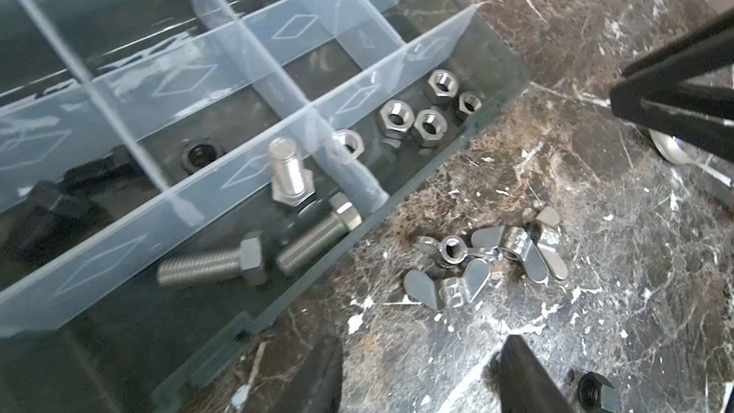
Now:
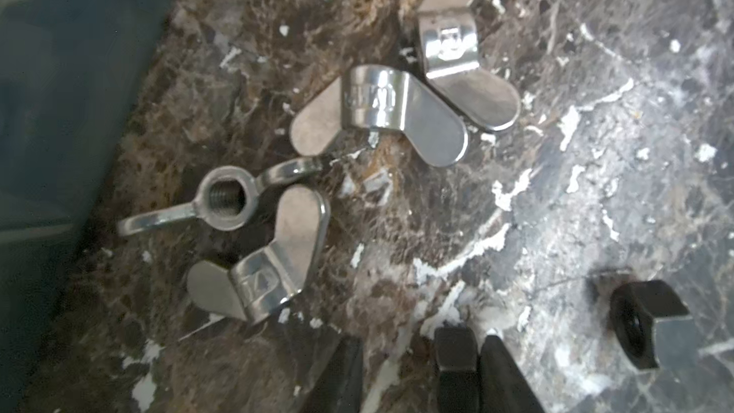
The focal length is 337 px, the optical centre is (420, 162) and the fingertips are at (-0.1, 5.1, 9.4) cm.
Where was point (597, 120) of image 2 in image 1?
[586, 298]
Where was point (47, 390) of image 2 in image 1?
[306, 296]
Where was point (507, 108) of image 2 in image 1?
[562, 272]
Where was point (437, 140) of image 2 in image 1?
[537, 270]
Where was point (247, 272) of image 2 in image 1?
[448, 285]
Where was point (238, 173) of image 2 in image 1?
[461, 242]
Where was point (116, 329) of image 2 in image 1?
[355, 282]
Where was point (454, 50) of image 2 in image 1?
[551, 241]
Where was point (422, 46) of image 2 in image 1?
[541, 233]
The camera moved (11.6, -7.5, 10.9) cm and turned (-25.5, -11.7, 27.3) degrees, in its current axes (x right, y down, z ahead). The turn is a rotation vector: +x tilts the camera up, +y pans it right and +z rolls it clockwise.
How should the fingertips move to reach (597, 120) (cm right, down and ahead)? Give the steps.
In image 1: (586, 298)
Lens distortion: small
With the camera's turn undone = (586, 298) rotated by (25.5, 11.7, -27.3) degrees = (690, 36)
Parallax in x = 690 - 597 = 93 px
Pixels from centre = 690 - 420 = 270 px
Depth = (focal length × move right - pixels from centre × move ahead) / parallax = (337 × 11.6 - 270 × 10.9) / 93 = (3909.2 - 2943) / 93 = 966.2 / 93 = 10.4 cm
Right of the camera = (x - centre x) × depth / focal length = (597 - 420) × 10.4 / 337 = 5.5 cm
Down from the camera = (y - centre y) × depth / focal length = (120 - 162) × 10.4 / 337 = -1.3 cm
Offset = (right, down, depth) - fingertips = (5.5, -1.3, 10.4) - (-0.1, 5.1, 9.4) = (5.6, -6.4, 1.0) cm
Would the fingertips close on that exact spot? no
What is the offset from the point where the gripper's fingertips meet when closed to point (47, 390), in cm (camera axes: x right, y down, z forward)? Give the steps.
In image 1: (306, 296)
Lens distortion: small
With the camera's turn undone = (306, 296) rotated by (25.5, 11.7, -27.3) degrees = (415, 160)
Parallax in x = 415 - 47 = 368 px
Pixels from centre = 415 - 420 = -5 px
Depth = (focal length × move right - pixels from centre × move ahead) / parallax = (337 × 11.6 - (-5) × 10.9) / 368 = (3909.2 - (-54.5)) / 368 = 3963.7 / 368 = 10.8 cm
Right of the camera ≈ -12.0 cm
Down from the camera ≈ 6.9 cm
Offset = (right, down, depth) - fingertips = (-12.0, 6.9, 10.8) - (-0.1, 5.1, 9.4) = (-11.9, 1.8, 1.4) cm
Would the fingertips close on that exact spot? no
